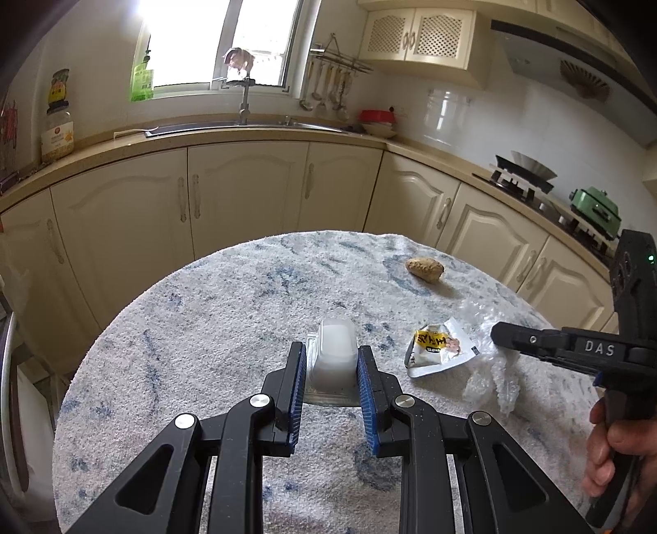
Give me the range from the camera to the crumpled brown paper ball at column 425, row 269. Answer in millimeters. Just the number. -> 281
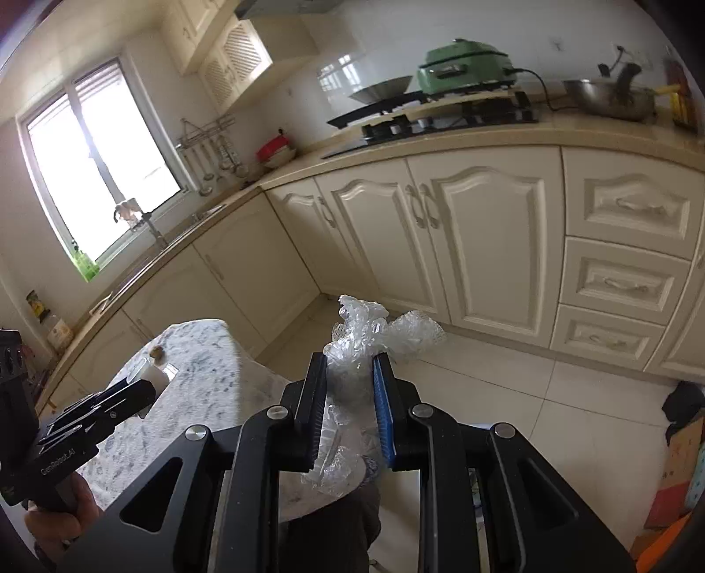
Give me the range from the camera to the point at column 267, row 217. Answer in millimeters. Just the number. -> 1250
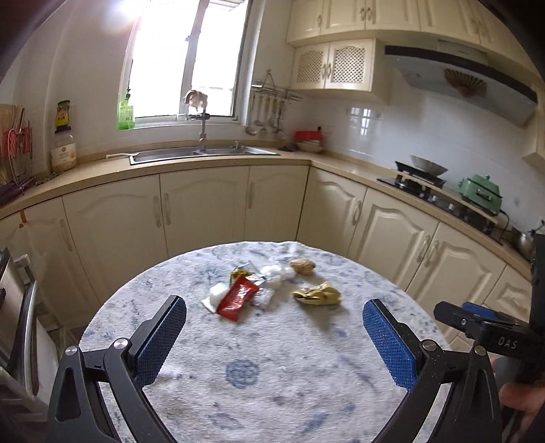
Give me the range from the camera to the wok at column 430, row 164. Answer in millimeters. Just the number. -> 847
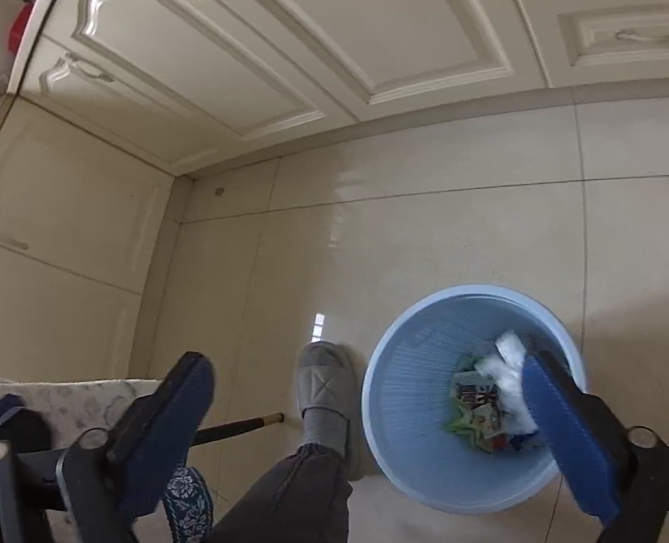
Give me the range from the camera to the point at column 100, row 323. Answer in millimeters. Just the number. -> 1108
